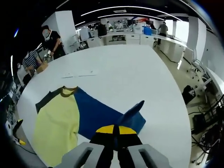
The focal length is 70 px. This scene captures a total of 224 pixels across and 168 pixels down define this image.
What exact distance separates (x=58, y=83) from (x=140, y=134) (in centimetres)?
54.7

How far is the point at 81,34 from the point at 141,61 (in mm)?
2290

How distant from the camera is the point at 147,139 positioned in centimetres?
16.3

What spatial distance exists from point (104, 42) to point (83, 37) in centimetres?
70.9

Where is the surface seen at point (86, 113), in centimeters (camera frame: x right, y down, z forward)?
(-10.2, 8.3, 24.7)

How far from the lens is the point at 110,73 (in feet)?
1.274

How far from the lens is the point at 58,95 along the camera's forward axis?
0.326 metres

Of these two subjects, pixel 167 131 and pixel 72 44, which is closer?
pixel 167 131

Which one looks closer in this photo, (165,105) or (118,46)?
(165,105)

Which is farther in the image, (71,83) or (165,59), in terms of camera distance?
(165,59)

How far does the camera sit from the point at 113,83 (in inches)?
13.21

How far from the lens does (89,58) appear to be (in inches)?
22.36

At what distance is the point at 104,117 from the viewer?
0.232 m

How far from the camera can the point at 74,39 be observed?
1781 mm

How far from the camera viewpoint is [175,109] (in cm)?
21.0

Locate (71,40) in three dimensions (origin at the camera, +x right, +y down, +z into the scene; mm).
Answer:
(-1498, -1739, 1810)

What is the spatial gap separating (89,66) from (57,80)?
27.5 cm
